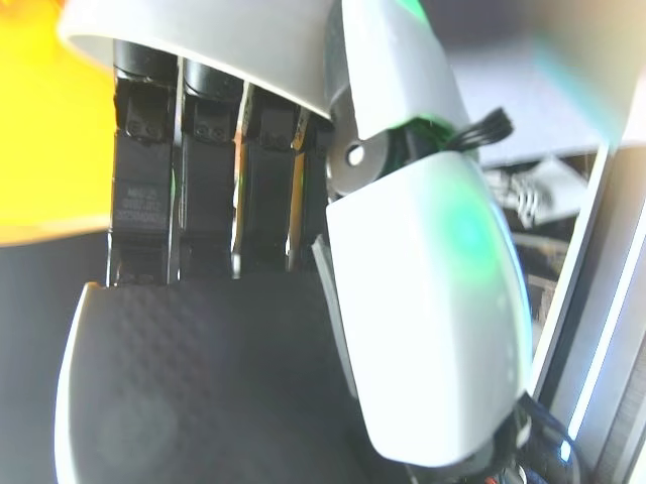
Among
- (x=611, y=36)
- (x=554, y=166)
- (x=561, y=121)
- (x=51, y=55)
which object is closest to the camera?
(x=611, y=36)

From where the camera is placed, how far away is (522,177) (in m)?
1.041

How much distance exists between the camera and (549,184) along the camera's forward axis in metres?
1.029

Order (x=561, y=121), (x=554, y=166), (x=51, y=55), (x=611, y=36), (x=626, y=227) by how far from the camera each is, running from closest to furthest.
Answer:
(x=611, y=36)
(x=51, y=55)
(x=561, y=121)
(x=626, y=227)
(x=554, y=166)

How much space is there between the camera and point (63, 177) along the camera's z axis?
181 millimetres

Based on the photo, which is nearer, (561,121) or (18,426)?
(561,121)

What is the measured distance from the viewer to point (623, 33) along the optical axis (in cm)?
11.7

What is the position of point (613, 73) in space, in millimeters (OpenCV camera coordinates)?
(116, -75, 121)

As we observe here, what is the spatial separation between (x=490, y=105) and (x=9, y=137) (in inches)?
11.17

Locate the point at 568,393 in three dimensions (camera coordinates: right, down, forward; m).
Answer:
(0.319, 0.175, 0.403)

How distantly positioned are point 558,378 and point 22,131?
0.588 meters

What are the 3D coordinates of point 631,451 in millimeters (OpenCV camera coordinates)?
(339, 212, 329)

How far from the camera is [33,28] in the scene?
0.148m

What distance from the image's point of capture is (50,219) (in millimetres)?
174

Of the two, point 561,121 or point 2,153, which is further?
point 561,121

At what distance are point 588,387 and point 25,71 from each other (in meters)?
0.591

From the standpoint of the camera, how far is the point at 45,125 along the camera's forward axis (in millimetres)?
166

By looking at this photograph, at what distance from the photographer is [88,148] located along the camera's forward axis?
0.647 ft

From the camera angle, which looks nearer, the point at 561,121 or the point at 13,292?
the point at 561,121

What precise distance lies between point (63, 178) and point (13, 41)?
7.0cm

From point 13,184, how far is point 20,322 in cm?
52.1

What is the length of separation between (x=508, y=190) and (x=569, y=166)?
0.206m

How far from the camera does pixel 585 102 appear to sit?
13.4cm
